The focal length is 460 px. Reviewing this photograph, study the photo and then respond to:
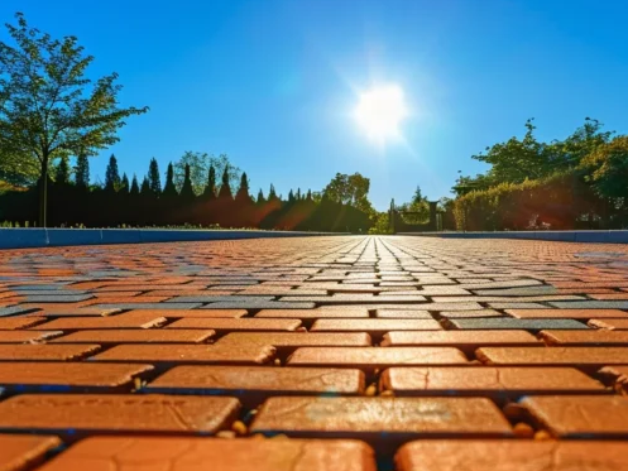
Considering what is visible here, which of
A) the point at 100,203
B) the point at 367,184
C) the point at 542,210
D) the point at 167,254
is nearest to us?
the point at 167,254

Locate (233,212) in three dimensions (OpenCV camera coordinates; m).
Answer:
(-4.95, -1.44, 30.24)

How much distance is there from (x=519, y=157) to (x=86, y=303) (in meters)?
32.1

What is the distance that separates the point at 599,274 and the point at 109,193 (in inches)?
879

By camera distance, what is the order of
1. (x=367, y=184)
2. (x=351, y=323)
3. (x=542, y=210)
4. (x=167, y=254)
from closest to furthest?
(x=351, y=323), (x=167, y=254), (x=542, y=210), (x=367, y=184)

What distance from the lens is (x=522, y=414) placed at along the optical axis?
0.82m

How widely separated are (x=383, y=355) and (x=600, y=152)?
18.7 meters

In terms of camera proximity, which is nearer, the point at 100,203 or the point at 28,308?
the point at 28,308

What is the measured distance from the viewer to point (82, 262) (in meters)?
5.19

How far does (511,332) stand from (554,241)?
1007 centimetres

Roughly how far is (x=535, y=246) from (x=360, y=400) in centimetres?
780

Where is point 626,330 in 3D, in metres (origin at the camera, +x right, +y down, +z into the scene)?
(1.00, 0.31, 1.38)

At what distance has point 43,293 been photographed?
2.67 meters

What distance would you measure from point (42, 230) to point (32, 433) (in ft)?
28.4

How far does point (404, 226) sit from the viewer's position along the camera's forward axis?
34.1m

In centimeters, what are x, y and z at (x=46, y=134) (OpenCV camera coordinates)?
(-767, -295, 1457)

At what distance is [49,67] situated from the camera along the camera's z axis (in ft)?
47.8

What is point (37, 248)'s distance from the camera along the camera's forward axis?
8.27 m

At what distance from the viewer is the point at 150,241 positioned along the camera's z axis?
1103cm

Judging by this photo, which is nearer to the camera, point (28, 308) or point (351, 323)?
point (351, 323)

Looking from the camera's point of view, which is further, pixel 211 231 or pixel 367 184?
pixel 367 184

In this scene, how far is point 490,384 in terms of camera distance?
93cm

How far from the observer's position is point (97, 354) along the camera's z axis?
4.32 feet
